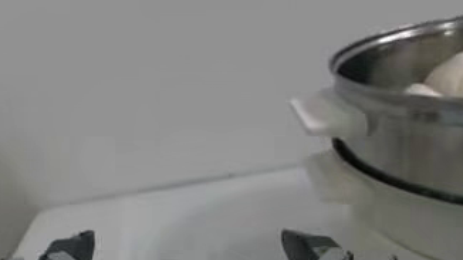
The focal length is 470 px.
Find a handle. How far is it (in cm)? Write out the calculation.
Pixel: (328, 117)
Endpoints: (302, 124), (356, 108)
Size in pixels = √((356 − 302)² + (124 − 108)²) = 56 px
True size ≈ 4.3 cm
Depth = focal length × true size / size in pixels = 470 × 4.3 / 56 = 36.1 cm
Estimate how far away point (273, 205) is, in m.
0.642
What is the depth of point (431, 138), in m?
0.302
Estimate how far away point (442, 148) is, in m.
0.298
